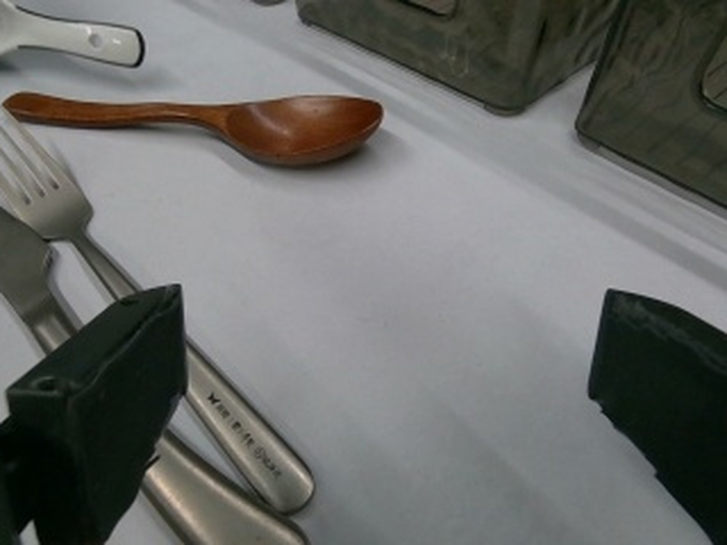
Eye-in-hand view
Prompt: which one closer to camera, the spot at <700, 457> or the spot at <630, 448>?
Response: the spot at <700, 457>

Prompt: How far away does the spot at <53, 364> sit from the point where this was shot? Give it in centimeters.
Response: 6.1 centimeters

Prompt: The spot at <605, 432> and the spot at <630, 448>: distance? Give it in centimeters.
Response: 0.6 centimeters

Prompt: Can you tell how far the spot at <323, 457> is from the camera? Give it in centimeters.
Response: 12.4 centimeters

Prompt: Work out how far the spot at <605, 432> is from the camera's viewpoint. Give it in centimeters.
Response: 12.6 centimeters

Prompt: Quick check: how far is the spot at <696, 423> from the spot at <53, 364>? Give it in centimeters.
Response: 8.8 centimeters

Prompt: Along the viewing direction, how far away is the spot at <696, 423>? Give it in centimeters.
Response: 7.2 centimeters

